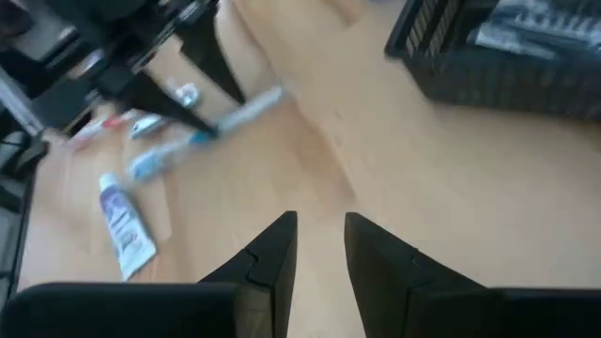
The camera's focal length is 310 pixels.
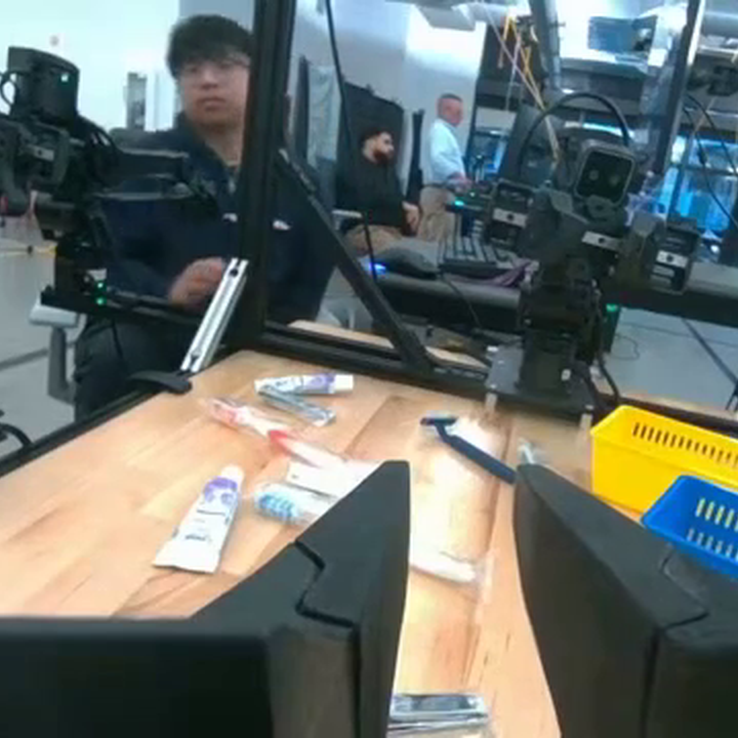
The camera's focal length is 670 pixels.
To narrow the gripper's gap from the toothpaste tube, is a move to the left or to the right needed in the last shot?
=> left
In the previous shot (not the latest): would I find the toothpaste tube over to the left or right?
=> left
